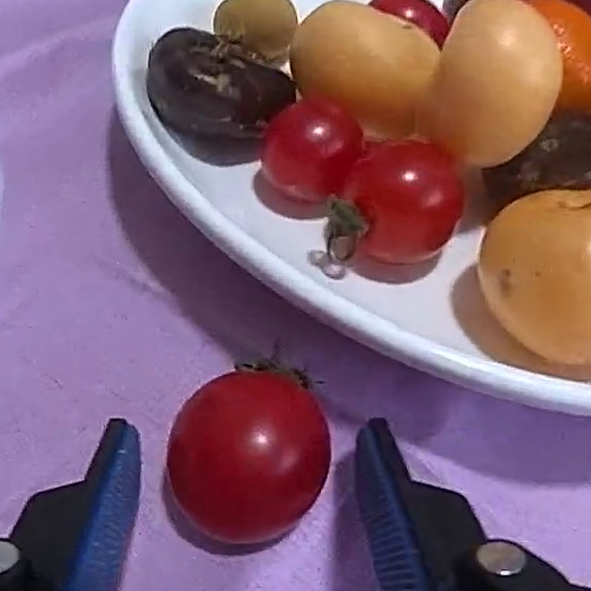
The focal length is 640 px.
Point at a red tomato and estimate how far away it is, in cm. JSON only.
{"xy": [247, 456], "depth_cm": 10.9}
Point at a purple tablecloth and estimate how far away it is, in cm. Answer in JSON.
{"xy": [48, 179], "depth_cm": 19.3}
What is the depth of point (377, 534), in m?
0.105
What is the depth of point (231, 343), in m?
0.155
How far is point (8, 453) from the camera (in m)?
0.136
